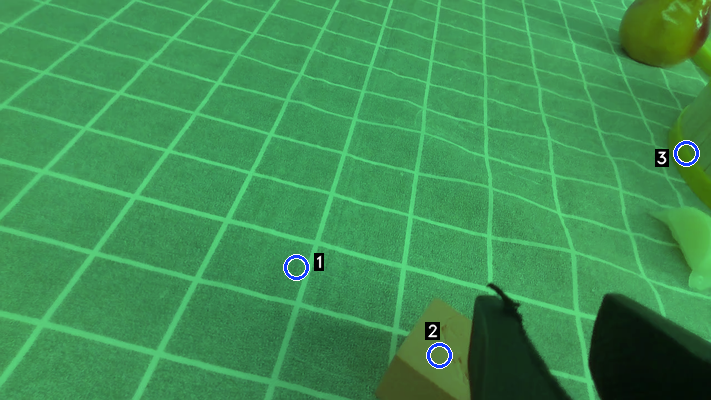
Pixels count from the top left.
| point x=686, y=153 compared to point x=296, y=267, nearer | point x=296, y=267 |
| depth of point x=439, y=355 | 19.0cm |
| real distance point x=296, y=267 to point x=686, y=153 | 33.5cm |
